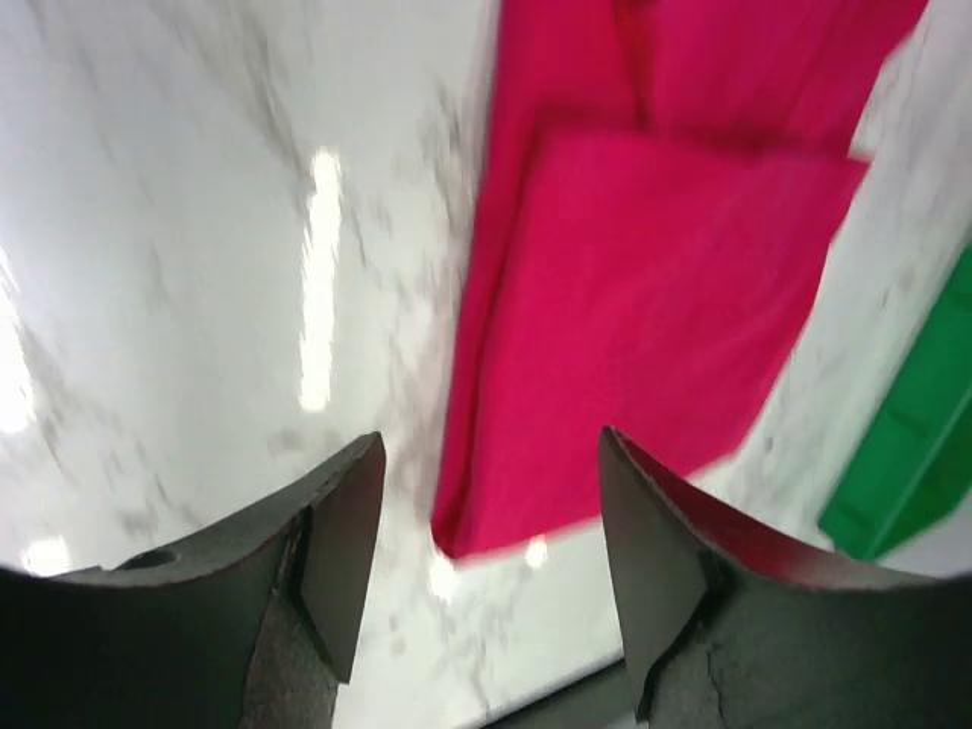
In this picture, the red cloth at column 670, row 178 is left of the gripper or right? right
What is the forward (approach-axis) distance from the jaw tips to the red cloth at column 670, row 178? 6.0 inches
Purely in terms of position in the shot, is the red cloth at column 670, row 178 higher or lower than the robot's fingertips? higher
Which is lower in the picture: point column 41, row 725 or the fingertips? point column 41, row 725
